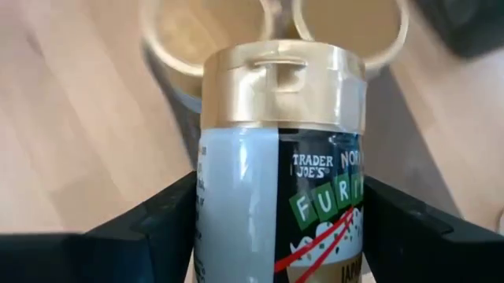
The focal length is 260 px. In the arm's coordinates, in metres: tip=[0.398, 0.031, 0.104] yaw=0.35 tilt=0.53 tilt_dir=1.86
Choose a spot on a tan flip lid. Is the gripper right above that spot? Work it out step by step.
Tan flip lid: pixel (285, 98)
Where the gripper would land: (275, 182)
Offset right in the image ≈ -0.003 m
Offset up in the image ≈ 0.022 m
Image right, in the arm's axes = (cos(yaw), sin(yaw)) = (cos(0.35), sin(0.35)) = (0.939, 0.343)
Image up, in the arm's axes = (-sin(yaw), cos(yaw)) = (-0.343, 0.939)
Move = offset right * image right + offset up * image up = -0.003 * (0.939, 0.343) + 0.022 * (-0.343, 0.939) = (-0.010, 0.020) m
Target = tip + move = (0.398, 0.031) + (-0.010, 0.020) = (0.388, 0.051) m
Length of the move = sqrt((-0.010)^2 + 0.020^2) = 0.022 m
Lined up (within 0.02 m)? 0.022 >= 0.02, so no
